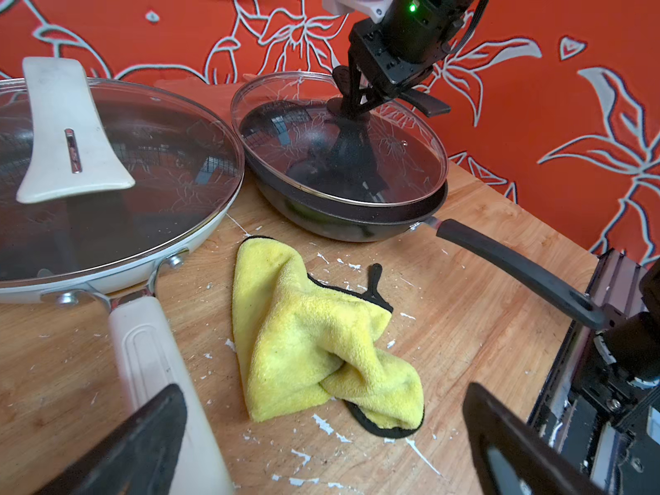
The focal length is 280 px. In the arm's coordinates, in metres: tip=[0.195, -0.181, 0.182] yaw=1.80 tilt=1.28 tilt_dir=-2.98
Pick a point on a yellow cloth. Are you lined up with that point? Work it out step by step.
Yellow cloth: pixel (307, 338)
Where the gripper would land if it went straight down: (275, 479)
Error right in the picture ≈ 0.010 m
Error up in the picture ≈ 0.073 m
Picture right, in the arm's axes = (cos(yaw), sin(yaw)) = (cos(1.80), sin(1.80)) = (-0.227, 0.974)
Picture up, in the arm's axes = (-sin(yaw), cos(yaw)) = (-0.974, -0.227)
Move = error right * picture right + error up * picture up = 0.010 * (-0.227, 0.974) + 0.073 * (-0.974, -0.227) = (-0.073, -0.007) m
Goal = tip + move = (0.195, -0.181) + (-0.073, -0.007) = (0.122, -0.188) m
Length of the move = sqrt((-0.073)^2 + (-0.007)^2) = 0.073 m
Lined up (within 0.02 m)? 0.073 >= 0.02, so no
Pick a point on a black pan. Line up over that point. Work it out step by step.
Black pan: pixel (350, 220)
Where the gripper would land if it went straight down: (275, 479)
Error right in the picture ≈ 0.051 m
Error up in the picture ≈ 0.202 m
Picture right, in the arm's axes = (cos(yaw), sin(yaw)) = (cos(1.80), sin(1.80)) = (-0.227, 0.974)
Picture up, in the arm's axes = (-sin(yaw), cos(yaw)) = (-0.974, -0.227)
Move = error right * picture right + error up * picture up = 0.051 * (-0.227, 0.974) + 0.202 * (-0.974, -0.227) = (-0.208, 0.004) m
Goal = tip + move = (0.195, -0.181) + (-0.208, 0.004) = (-0.013, -0.177) m
Length of the move = sqrt((-0.208)^2 + 0.004^2) = 0.208 m
Lined up before the move (within 0.02 m)? 0.208 >= 0.02, so no
